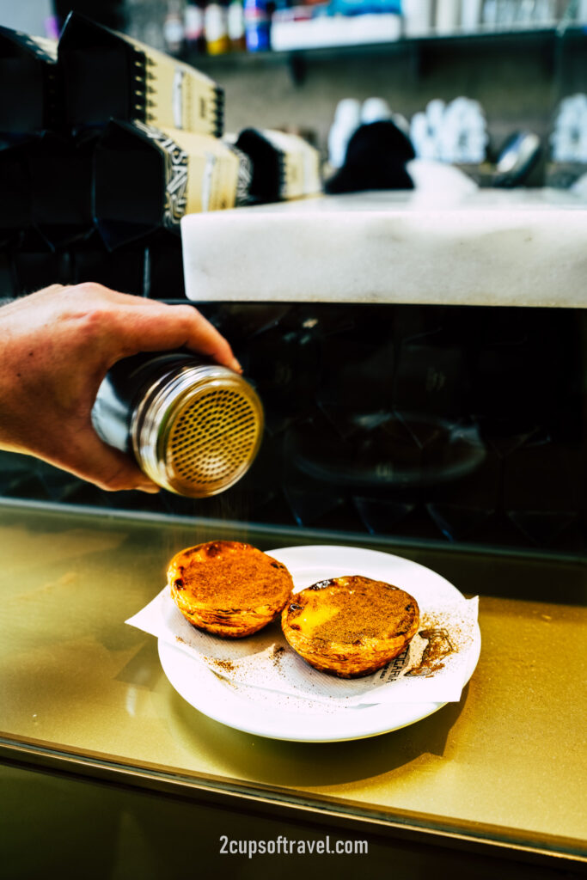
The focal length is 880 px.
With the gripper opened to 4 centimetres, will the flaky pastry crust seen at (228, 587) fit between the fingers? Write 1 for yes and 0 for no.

0

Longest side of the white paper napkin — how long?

18.9 centimetres

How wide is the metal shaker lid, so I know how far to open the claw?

7.1 centimetres

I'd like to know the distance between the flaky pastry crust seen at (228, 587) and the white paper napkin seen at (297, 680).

6.8 centimetres

